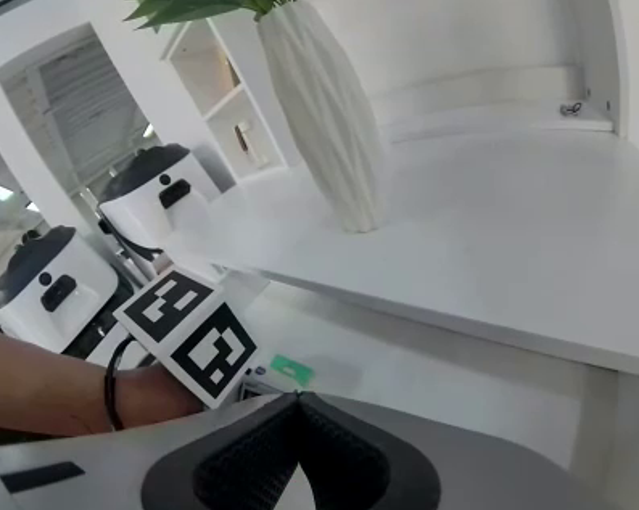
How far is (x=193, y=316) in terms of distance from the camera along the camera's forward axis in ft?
0.492

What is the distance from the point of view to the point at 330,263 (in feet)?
0.770

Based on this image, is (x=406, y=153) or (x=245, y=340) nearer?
(x=245, y=340)

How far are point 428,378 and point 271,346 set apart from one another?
0.764ft

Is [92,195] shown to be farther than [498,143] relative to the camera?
Yes

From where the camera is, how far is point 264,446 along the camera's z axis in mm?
74

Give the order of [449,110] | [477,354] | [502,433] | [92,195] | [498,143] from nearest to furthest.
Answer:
[502,433] → [477,354] → [498,143] → [449,110] → [92,195]

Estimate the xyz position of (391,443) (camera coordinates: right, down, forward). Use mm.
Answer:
(23, 59, 63)

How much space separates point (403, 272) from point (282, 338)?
246mm

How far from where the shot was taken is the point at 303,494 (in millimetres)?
176

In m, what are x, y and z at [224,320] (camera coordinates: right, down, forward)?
(-0.070, 0.048, 0.167)

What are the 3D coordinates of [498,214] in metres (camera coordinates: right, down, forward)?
(0.158, -0.037, 0.190)

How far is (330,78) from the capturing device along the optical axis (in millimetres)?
164

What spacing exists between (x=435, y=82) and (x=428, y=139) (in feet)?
0.768

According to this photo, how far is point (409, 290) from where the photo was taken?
0.557ft

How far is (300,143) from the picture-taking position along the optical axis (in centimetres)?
20.2

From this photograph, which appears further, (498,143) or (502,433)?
(498,143)

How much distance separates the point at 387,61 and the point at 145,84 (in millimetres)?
1411

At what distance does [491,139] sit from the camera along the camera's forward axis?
1.033 feet

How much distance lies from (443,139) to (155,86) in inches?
59.40

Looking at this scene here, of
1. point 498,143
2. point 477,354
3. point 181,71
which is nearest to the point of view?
point 477,354

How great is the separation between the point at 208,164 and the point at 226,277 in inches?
44.31

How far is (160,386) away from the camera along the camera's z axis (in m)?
0.148
